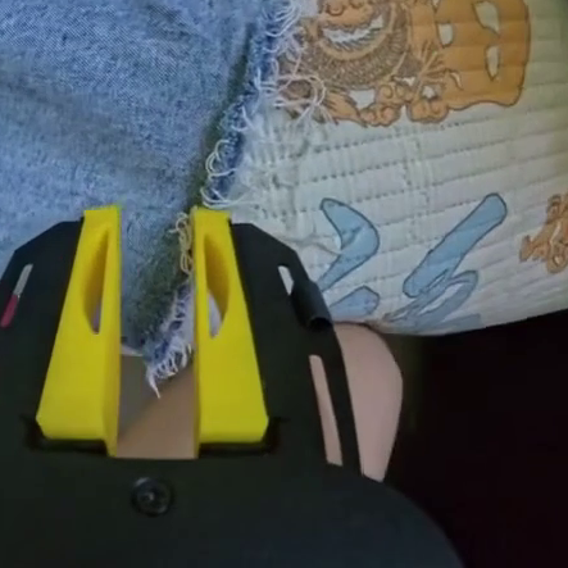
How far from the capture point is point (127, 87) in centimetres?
16.2

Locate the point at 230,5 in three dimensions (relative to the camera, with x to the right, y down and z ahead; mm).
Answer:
(-19, -146, 154)

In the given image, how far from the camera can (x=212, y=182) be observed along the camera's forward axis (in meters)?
0.183

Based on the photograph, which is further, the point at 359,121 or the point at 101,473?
the point at 359,121

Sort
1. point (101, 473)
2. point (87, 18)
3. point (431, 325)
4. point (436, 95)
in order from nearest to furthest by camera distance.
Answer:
point (101, 473)
point (87, 18)
point (436, 95)
point (431, 325)

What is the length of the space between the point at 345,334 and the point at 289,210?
0.287 feet

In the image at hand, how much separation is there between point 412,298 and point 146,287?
168 mm

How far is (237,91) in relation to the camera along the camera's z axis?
172 mm

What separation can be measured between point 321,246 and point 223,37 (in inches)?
4.98

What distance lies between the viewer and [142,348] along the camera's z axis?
214 millimetres

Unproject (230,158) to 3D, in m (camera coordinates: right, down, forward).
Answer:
(-0.027, -0.066, 0.182)

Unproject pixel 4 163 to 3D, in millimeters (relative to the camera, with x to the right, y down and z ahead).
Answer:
(-169, -71, 165)

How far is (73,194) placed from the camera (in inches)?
6.89

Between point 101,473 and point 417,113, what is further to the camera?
point 417,113

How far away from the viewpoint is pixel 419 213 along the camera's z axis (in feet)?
0.701

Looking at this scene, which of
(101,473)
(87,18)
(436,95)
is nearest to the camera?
(101,473)

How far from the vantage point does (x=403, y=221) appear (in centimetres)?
21.3

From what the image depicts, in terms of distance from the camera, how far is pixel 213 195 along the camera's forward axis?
185 millimetres

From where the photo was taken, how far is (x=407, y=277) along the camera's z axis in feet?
0.747

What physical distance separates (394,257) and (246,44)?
147 millimetres

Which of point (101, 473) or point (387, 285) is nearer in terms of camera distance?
point (101, 473)

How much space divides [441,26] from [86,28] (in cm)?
21.3

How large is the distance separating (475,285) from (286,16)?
211 millimetres
